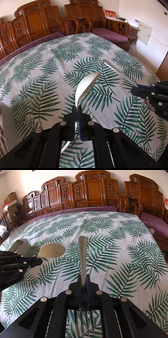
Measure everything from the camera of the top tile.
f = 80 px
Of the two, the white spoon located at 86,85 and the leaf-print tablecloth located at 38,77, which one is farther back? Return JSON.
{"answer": "leaf-print tablecloth"}
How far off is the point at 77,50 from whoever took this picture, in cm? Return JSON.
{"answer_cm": 34.5}
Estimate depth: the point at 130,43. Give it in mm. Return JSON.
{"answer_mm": 1207}
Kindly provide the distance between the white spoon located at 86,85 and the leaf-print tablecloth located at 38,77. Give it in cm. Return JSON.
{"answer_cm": 19.9}
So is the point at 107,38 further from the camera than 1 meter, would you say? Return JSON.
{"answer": false}
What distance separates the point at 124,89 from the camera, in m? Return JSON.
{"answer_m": 0.218}
